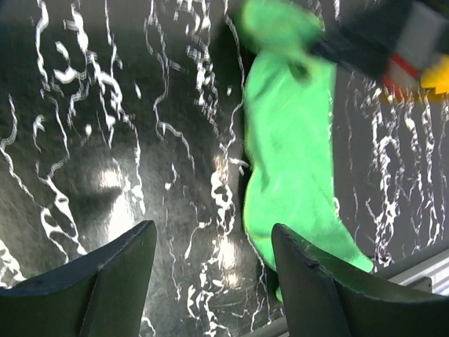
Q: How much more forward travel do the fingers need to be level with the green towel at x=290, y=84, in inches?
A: 9.0 in or so.
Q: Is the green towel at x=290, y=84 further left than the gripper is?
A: no
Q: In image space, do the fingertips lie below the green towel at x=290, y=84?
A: Yes.
